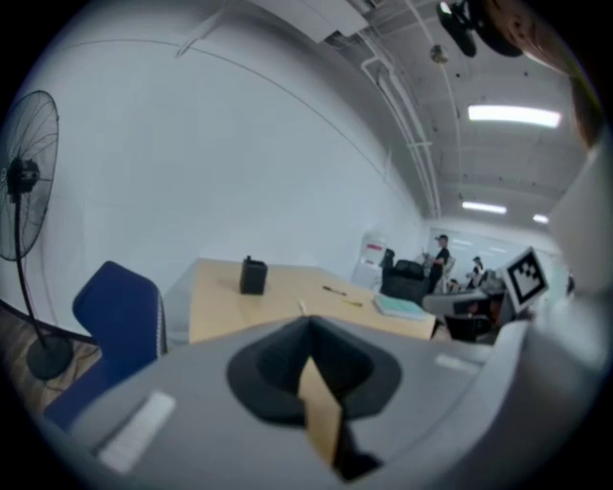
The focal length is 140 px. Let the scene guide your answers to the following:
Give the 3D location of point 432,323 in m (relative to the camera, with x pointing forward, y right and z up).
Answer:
(0.502, 0.586, -0.371)

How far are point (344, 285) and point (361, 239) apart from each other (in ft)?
3.28

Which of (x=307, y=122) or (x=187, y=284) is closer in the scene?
(x=187, y=284)

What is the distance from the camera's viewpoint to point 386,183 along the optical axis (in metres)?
1.95

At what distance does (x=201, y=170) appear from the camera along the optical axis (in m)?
0.64

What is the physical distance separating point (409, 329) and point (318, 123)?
1.53 m

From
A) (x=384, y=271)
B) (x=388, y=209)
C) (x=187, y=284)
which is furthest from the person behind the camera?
(x=388, y=209)

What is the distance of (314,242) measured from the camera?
126.6 cm

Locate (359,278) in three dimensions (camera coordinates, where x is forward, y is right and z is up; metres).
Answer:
(1.723, 0.649, -0.410)

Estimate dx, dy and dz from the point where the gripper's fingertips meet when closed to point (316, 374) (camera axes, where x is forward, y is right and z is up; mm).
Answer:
(120, 10, -205)

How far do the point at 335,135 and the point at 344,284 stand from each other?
1.33 metres

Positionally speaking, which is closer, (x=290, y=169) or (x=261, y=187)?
(x=261, y=187)

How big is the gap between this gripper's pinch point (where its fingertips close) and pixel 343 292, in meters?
0.72

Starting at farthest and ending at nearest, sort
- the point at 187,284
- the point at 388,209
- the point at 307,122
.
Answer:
the point at 388,209 → the point at 307,122 → the point at 187,284

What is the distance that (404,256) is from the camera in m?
3.28

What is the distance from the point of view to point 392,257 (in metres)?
2.33

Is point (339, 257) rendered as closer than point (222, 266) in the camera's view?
No

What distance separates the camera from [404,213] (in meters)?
2.71

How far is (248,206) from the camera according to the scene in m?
0.86

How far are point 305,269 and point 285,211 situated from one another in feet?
1.56

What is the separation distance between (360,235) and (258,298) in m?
1.51

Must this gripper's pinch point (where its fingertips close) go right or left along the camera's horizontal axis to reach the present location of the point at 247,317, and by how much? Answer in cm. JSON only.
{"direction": "left", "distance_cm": 17.9}

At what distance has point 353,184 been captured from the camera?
1450 mm

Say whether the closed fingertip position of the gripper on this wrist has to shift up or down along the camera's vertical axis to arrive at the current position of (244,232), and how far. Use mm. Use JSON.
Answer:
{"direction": "up", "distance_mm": 138}

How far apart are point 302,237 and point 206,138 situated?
94.5 centimetres

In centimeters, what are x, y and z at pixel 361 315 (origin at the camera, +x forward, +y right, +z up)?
(53.3, 21.9, -28.5)

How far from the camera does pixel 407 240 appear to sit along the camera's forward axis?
3182 mm
